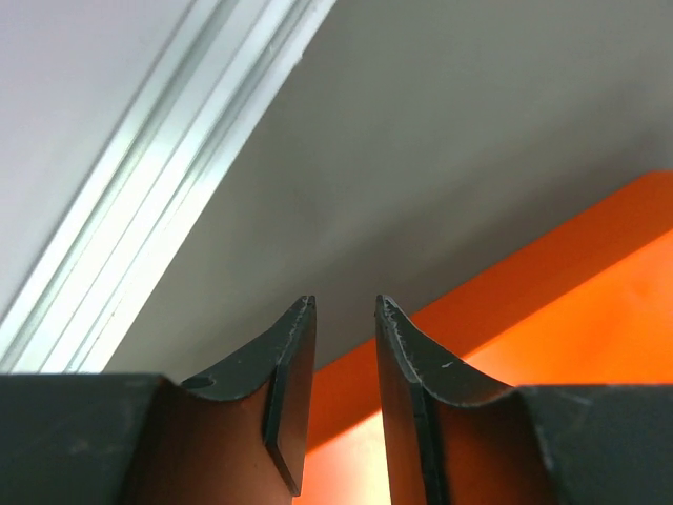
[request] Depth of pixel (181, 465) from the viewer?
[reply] 4.0 cm.
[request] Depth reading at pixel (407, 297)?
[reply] 20.7 cm.
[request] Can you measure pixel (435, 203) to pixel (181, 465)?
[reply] 17.8 cm.
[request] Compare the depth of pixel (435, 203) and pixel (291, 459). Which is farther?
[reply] Pixel (435, 203).
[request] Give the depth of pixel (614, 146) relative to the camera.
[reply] 20.4 cm.
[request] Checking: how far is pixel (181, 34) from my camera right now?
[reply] 18.3 cm.
